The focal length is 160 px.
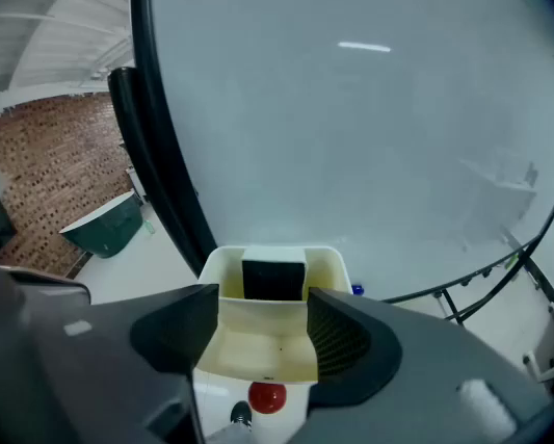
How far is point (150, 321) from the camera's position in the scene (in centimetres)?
3.9

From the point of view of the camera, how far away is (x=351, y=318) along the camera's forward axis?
0.053m

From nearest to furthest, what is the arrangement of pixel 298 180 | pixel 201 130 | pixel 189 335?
pixel 189 335 < pixel 201 130 < pixel 298 180

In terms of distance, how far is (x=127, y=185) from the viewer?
216.3cm

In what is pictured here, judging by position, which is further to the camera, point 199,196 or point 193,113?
point 199,196

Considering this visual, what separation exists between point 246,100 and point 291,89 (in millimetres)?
28

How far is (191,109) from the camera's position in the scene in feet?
0.260

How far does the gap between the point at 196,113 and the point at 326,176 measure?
0.102 metres

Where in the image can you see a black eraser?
(273, 280)

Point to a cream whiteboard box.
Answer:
(225, 264)

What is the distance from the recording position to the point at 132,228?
1759mm

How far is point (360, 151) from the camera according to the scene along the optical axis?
0.101 m

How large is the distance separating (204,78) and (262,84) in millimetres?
37

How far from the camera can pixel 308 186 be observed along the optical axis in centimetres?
11.8

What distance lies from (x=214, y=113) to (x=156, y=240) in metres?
2.179

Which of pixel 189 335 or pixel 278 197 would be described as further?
pixel 278 197

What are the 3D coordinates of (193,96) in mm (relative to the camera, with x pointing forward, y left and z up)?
(74, 52, 81)

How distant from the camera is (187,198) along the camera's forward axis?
11.5 centimetres

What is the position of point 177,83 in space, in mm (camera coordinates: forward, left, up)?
(67, 63, 89)
